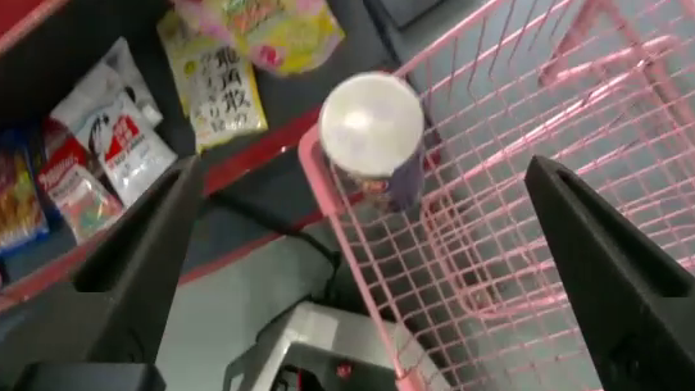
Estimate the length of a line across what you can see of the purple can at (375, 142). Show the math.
True span ≈ 6.6 cm
Opposite edges: (321, 142), (421, 142)
Span in the image = 421 - 321 = 100 px
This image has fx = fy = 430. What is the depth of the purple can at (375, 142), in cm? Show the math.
Distance from the camera = focal length · true span / span in the image = 430 · 6.6 / 100 = 28.4 cm
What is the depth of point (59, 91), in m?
0.80
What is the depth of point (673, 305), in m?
0.08
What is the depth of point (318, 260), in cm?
113.5
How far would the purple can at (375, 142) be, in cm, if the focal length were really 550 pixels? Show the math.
Distance from the camera = focal length · true span / span in the image = 550 · 6.6 / 100 = 36.3 cm
